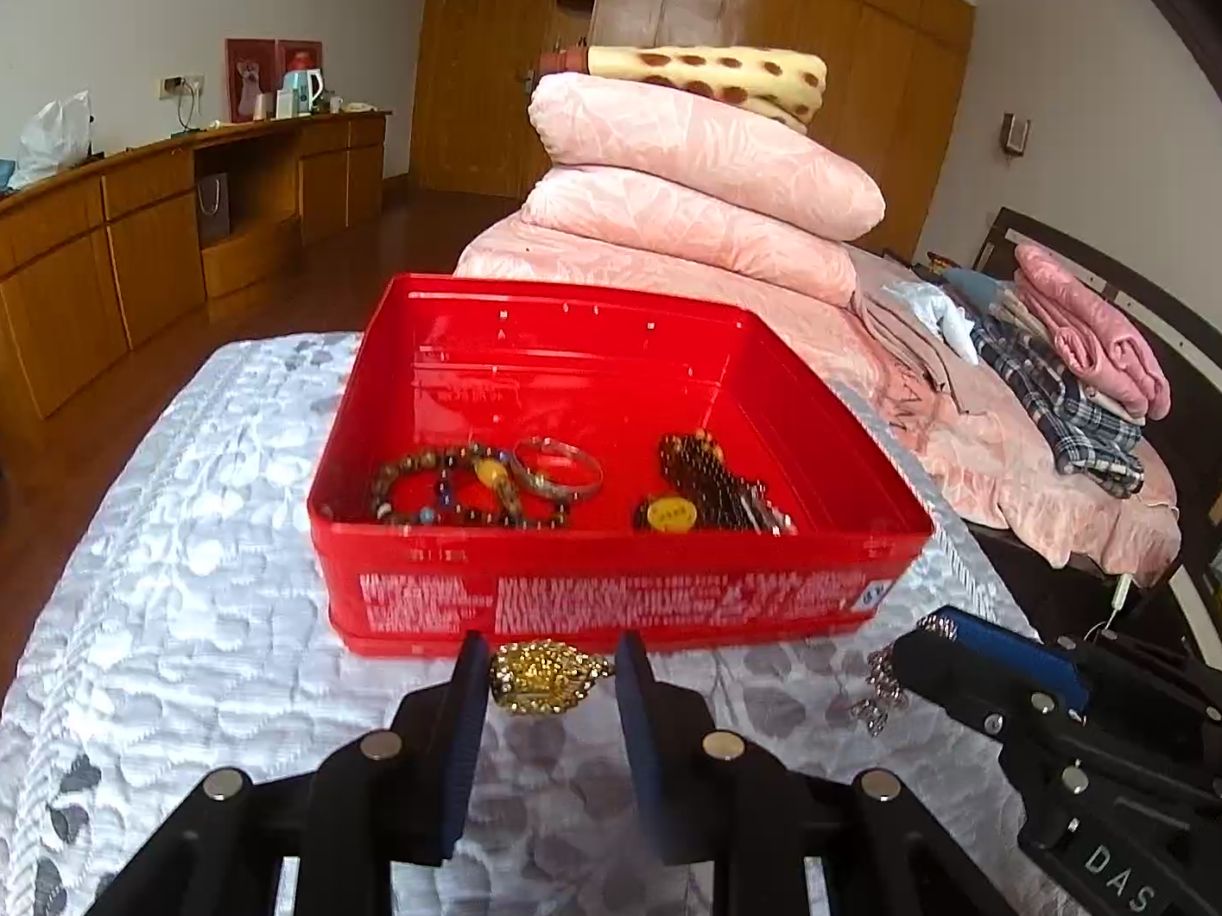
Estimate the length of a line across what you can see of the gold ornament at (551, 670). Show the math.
Physical size ≈ 1.7 cm
Endpoints: (551, 640), (551, 714)
Size in pixels = 714 - 640 = 74 px
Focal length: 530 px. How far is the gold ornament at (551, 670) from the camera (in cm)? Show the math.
Distance = focal length * physical size / size in pixels = 530 * 1.7 / 74 = 12.2 cm
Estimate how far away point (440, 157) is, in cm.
318.3
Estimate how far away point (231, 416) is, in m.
0.278
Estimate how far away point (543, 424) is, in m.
0.308
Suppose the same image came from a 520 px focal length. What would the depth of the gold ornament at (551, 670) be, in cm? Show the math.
Distance = focal length * physical size / size in pixels = 520 * 1.7 / 74 = 11.9 cm
